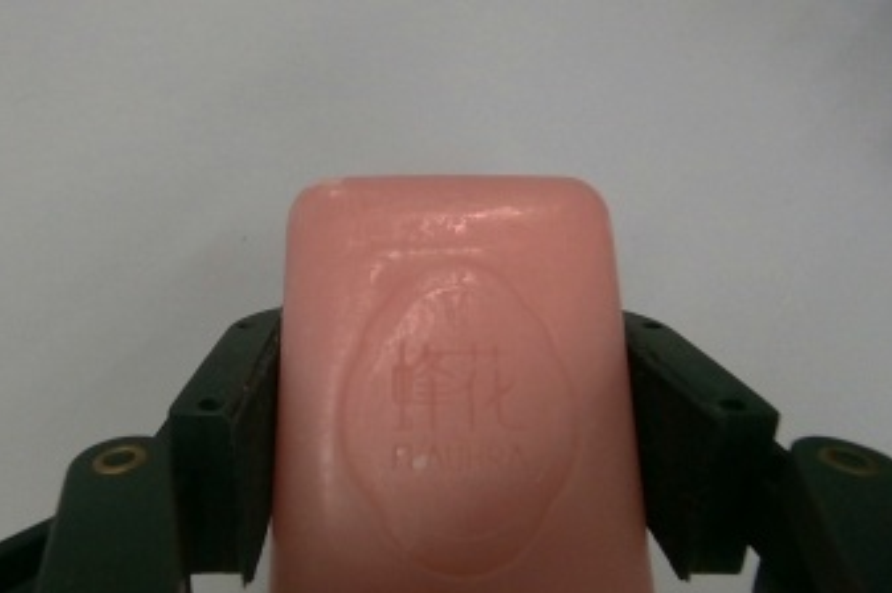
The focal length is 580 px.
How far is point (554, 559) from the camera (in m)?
0.074
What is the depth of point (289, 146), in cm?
16.6
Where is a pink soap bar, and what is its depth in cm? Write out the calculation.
Pixel: (461, 528)
Opposite edges: (281, 406), (628, 406)
Span in pixels = 628 − 281 = 347 px
Real span ≈ 4.9 cm
Depth = focal length × real span / span in pixels = 580 × 4.9 / 347 = 8.2 cm
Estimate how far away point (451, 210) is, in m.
0.084
